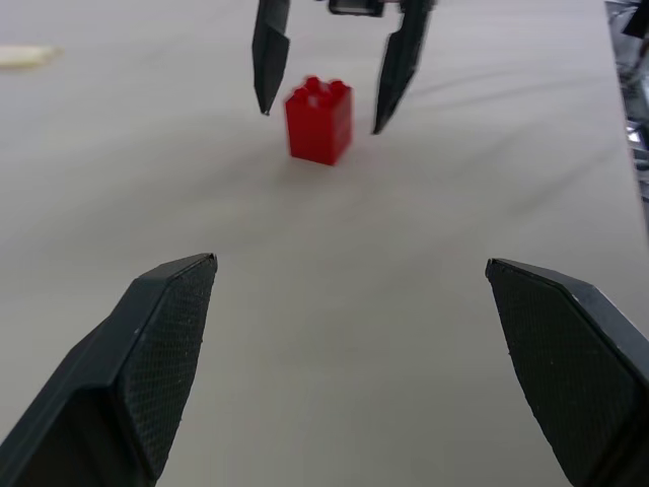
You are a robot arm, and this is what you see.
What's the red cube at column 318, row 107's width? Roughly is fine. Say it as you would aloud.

forty-three millimetres

